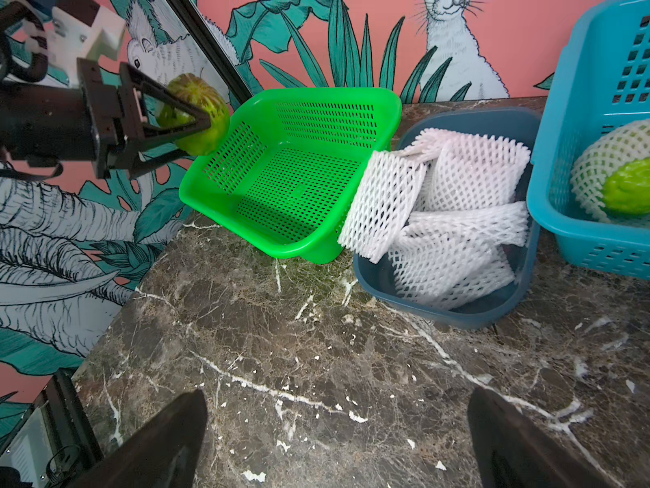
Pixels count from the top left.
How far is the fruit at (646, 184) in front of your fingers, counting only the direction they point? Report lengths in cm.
Approx. 15.7 cm.
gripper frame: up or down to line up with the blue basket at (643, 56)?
Move up.
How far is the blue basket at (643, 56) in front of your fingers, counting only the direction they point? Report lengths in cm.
Approx. 26.7 cm.
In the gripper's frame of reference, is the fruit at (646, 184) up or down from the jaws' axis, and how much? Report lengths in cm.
Go 3.6 cm up.
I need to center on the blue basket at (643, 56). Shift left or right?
Right, judging by the image.
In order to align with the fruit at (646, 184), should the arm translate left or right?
Right.
